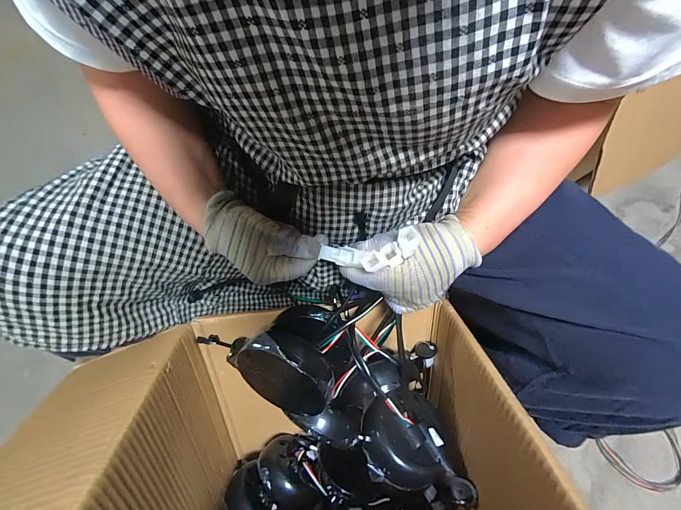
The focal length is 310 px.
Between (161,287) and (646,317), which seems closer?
(646,317)

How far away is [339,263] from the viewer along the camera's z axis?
0.324 meters

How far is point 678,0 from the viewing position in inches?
6.78

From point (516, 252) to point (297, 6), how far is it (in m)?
0.282

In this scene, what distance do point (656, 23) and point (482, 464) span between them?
17.59 inches

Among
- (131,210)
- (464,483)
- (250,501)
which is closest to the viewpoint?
(131,210)

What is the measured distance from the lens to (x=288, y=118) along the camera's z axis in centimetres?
21.6

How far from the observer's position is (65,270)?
271 millimetres

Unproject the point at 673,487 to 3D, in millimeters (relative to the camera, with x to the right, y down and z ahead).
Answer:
(638, 447, 588)

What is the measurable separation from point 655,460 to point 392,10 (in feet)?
3.003

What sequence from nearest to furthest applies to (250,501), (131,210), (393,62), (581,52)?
(393,62)
(581,52)
(131,210)
(250,501)

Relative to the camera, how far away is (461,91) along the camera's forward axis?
7.67 inches

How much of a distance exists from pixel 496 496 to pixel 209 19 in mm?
534

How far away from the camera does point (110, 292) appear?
0.308 meters

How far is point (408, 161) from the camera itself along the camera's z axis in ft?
0.857

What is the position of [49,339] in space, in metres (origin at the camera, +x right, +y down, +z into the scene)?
(-0.286, 0.083, 0.301)

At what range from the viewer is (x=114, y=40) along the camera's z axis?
0.654 feet

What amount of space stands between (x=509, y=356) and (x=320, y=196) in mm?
297

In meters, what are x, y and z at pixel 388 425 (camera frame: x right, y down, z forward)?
(0.061, 0.217, 0.389)

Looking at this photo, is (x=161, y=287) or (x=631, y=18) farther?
(x=161, y=287)

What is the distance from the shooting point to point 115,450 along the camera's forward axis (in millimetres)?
259

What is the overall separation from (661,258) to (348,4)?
0.334 m

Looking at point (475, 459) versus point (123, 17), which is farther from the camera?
point (475, 459)
